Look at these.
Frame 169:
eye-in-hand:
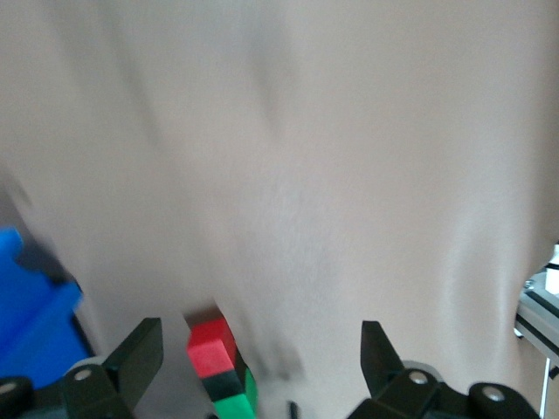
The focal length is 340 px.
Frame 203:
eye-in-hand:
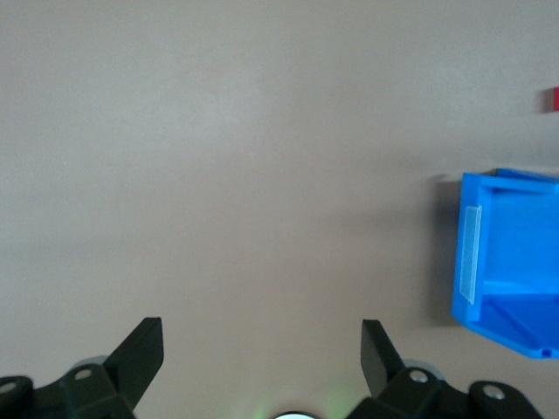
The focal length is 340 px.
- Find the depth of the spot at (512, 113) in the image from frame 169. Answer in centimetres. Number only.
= 28.9
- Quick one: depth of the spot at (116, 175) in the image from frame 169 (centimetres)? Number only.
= 28.1
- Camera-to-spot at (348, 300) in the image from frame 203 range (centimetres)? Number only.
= 61.7
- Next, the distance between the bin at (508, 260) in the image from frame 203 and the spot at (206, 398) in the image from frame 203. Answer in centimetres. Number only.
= 63.1
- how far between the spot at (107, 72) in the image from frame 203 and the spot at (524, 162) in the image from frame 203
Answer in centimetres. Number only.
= 69.8
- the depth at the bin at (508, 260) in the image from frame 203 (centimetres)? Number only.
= 56.9
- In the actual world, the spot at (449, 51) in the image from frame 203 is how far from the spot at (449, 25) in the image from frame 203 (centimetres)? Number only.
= 3.7
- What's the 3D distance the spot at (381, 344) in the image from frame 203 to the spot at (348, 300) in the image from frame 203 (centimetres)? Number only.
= 50.9
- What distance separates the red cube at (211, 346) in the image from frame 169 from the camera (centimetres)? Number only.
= 30.5
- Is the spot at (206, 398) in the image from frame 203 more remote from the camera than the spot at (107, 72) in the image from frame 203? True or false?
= true
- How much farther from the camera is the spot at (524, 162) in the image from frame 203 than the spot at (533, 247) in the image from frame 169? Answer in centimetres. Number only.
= 19.8
